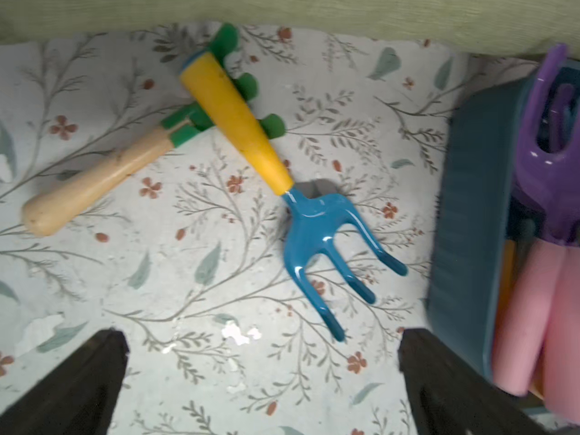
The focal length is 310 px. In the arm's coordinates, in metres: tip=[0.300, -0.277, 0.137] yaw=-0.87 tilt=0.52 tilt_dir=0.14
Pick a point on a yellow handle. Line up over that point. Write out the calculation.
Yellow handle: pixel (205, 79)
Going straight down, the gripper lands at: (217, 240)
Gap right in the picture ≈ -0.009 m
Gap up in the picture ≈ 0.101 m
Picture right, in the arm's axes = (cos(yaw), sin(yaw)) = (cos(-0.87), sin(-0.87)) = (0.645, -0.764)
Picture up, in the arm's axes = (-sin(yaw), cos(yaw)) = (0.764, 0.645)
Move = gap right · picture right + gap up · picture up = -0.009 · (0.645, -0.764) + 0.101 · (0.764, 0.645) = (0.071, 0.072) m
Goal = tip + move = (0.300, -0.277) + (0.071, 0.072) = (0.371, -0.205) m
Distance to move = √(0.071² + 0.072²) = 0.101 m
Lined up to begin with (within 0.02 m)? 0.101 ≥ 0.02, so no
